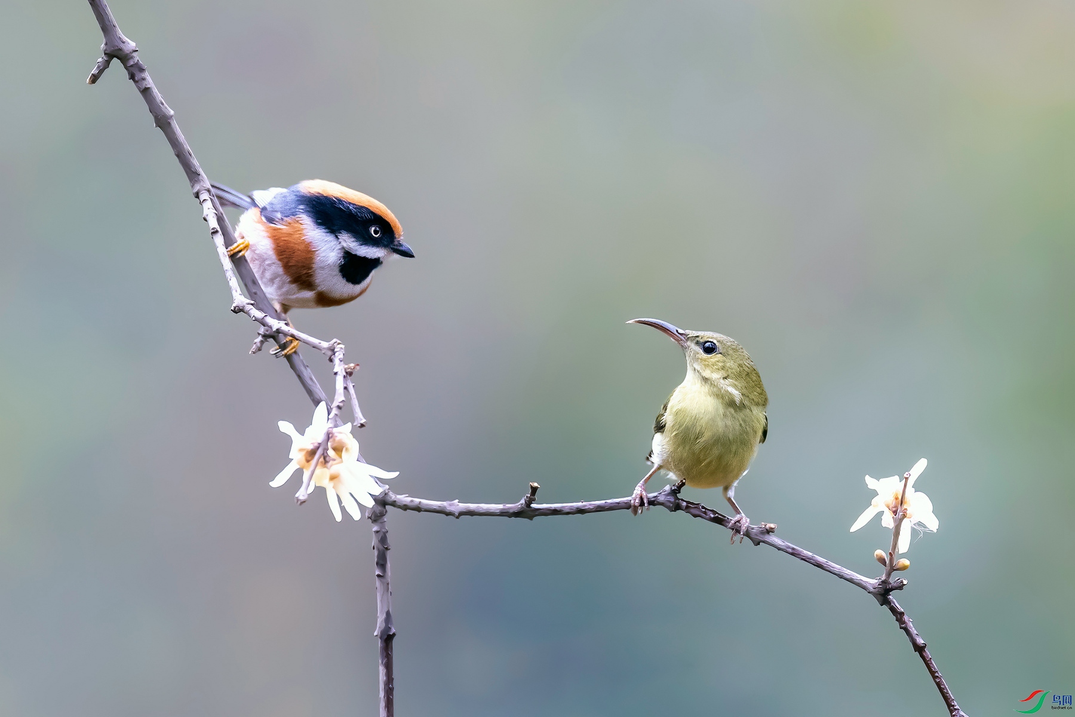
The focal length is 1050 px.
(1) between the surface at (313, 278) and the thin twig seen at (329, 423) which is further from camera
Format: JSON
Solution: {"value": "surface at (313, 278)"}
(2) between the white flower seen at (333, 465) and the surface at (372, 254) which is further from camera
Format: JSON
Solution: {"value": "surface at (372, 254)"}
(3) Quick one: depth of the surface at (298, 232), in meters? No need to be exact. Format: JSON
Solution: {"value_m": 0.45}
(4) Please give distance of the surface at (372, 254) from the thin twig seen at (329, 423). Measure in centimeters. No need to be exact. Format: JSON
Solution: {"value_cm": 17}
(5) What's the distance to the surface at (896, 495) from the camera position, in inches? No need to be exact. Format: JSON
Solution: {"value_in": 13}
